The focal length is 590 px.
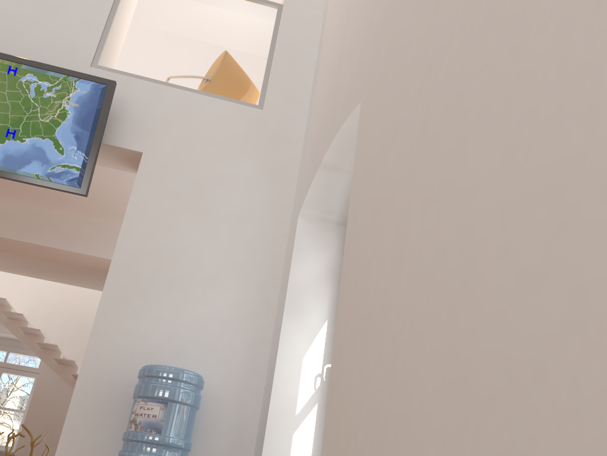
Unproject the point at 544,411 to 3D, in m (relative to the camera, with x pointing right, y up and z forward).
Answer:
(0.37, -0.28, 0.90)

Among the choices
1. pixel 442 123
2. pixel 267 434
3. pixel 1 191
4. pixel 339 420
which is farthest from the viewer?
pixel 1 191

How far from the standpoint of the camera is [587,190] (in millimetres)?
918

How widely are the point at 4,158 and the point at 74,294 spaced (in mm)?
6581

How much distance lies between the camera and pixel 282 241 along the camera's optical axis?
4129mm

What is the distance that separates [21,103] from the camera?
3875 millimetres

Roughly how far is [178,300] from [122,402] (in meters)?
0.70

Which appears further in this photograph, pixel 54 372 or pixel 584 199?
pixel 54 372

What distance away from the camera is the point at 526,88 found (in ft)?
3.89

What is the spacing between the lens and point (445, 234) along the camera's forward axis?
4.67ft

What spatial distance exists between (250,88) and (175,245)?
4.76 feet

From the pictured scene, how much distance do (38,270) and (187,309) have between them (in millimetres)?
5419

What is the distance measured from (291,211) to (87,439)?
198 cm

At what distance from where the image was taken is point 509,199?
115cm

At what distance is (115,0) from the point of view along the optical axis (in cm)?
462

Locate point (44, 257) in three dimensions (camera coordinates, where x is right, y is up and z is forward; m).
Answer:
(-2.89, -0.33, 6.52)

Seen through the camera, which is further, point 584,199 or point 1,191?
point 1,191

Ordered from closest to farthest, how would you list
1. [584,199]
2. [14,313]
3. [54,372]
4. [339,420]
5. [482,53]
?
[584,199]
[482,53]
[339,420]
[14,313]
[54,372]

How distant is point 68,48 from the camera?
14.2 ft

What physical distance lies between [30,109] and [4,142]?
274 mm

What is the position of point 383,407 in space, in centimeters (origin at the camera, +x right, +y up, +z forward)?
(21, -48, 157)

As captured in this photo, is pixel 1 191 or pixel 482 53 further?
pixel 1 191

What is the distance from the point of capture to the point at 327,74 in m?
3.99
